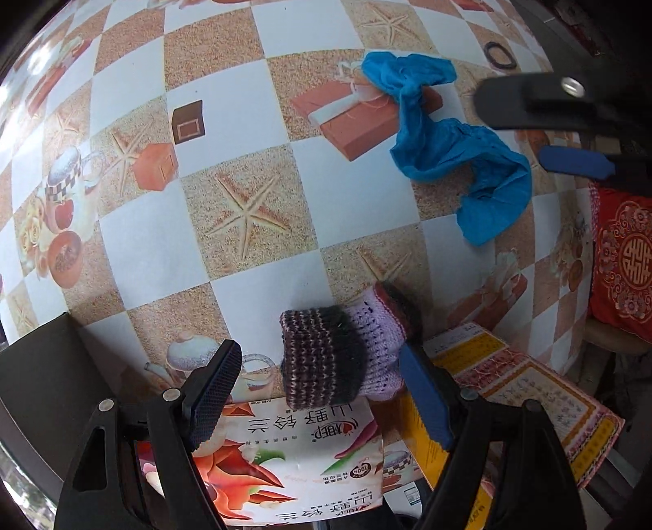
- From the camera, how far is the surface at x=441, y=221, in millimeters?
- Approximately 146 mm.
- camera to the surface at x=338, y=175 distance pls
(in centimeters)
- 13.1 cm.
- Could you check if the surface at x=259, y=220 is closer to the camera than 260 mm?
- Yes
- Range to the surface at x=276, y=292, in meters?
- Maybe 0.140 m.
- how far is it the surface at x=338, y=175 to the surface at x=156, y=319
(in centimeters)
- It comes to 14.0 cm.
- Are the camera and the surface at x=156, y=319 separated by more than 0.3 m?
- No
